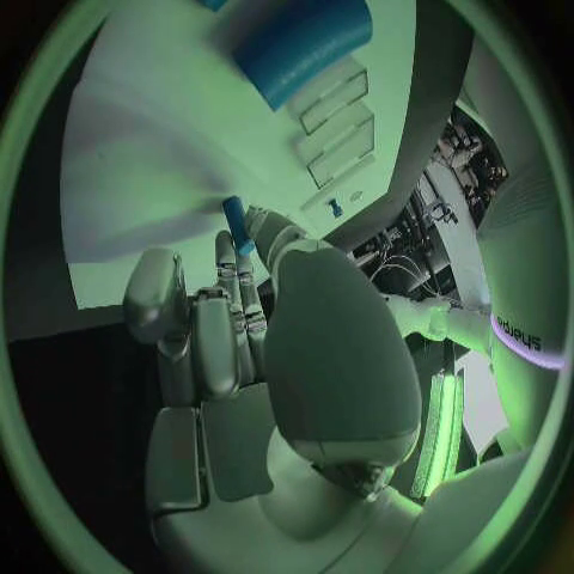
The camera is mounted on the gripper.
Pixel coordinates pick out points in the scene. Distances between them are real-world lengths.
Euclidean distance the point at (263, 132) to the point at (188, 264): 0.15 m.
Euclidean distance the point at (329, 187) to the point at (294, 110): 0.11 m.
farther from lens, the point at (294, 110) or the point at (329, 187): The point at (329, 187).
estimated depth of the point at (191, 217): 0.12 m.
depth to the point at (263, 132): 0.09 m.
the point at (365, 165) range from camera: 0.17 m.
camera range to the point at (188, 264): 0.18 m.
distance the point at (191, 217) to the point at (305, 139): 0.11 m.
